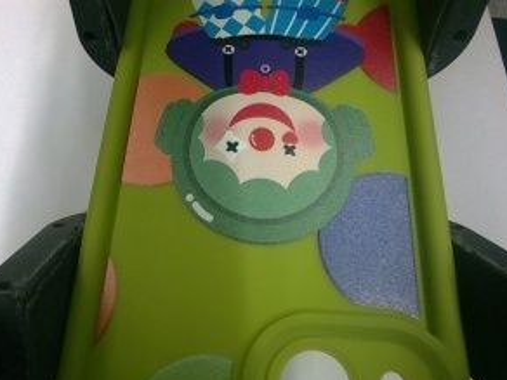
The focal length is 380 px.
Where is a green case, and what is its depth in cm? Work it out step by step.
Position in the image: (264, 301)
Edges: (91, 208), (443, 208)
Size in pixels = 443 - 91 = 352 px
Actual size ≈ 6.7 cm
Depth = focal length · actual size / size in pixels = 380 · 6.7 / 352 = 7.2 cm
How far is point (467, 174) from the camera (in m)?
0.179
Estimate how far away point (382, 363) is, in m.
0.063
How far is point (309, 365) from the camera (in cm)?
6.3
